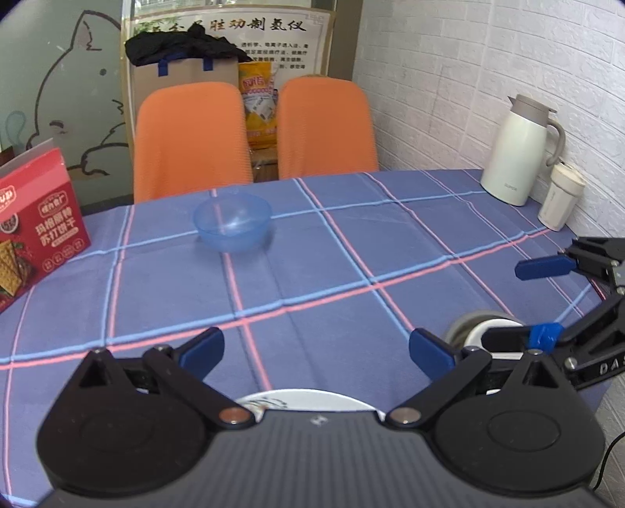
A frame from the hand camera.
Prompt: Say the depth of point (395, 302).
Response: Approx. 12.4 inches

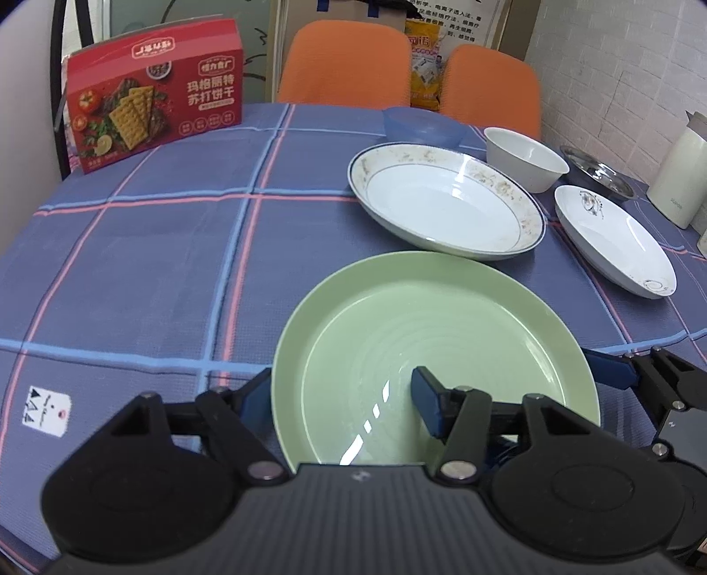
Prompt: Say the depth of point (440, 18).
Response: Approx. 37.8 inches

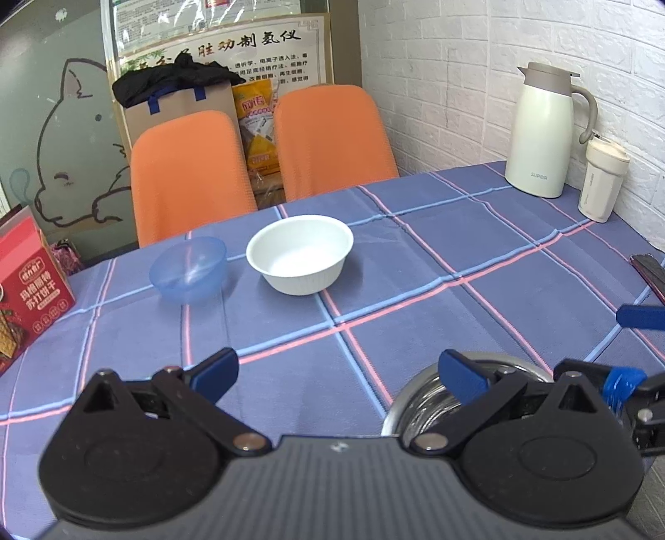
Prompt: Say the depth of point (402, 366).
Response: Approx. 10.0 inches

